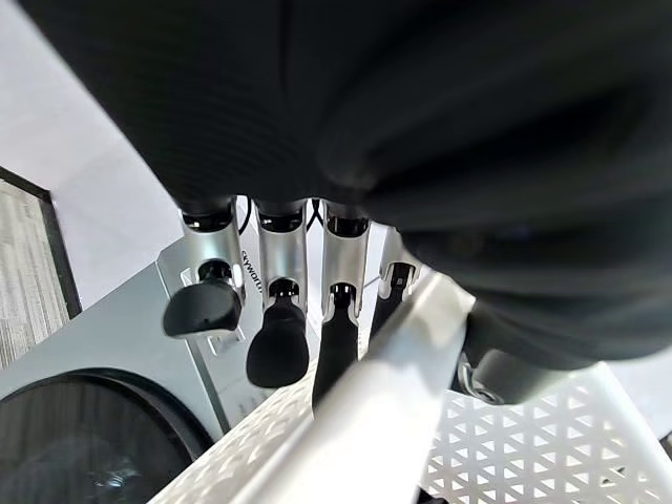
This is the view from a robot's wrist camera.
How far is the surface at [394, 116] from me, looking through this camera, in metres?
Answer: 0.057 m
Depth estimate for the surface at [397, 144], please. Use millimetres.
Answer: 61 mm
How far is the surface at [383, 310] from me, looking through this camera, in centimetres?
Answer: 14.9 cm
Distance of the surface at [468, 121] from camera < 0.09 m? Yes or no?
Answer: yes
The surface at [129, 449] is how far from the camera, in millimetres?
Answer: 367 mm
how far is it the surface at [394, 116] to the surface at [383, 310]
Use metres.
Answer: 0.103 m
